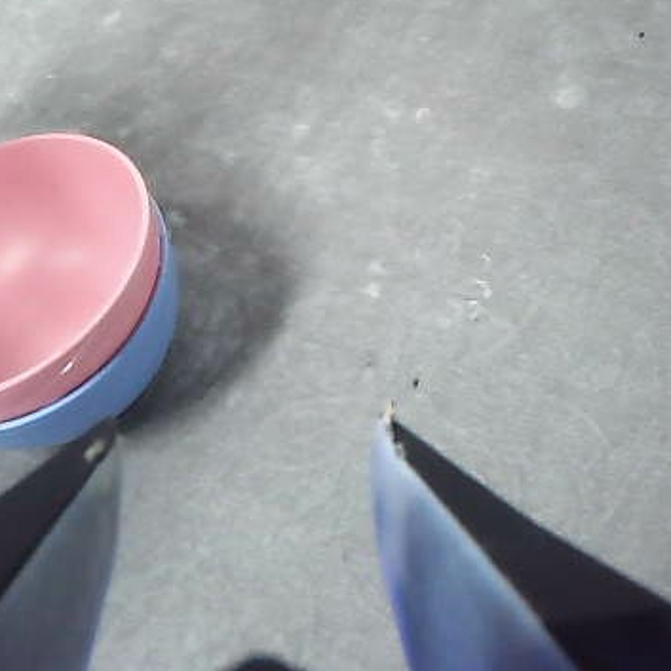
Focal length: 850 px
axial distance tip to the red bowl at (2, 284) (inches) = 12
the red bowl side relative to gripper (left/right) = left
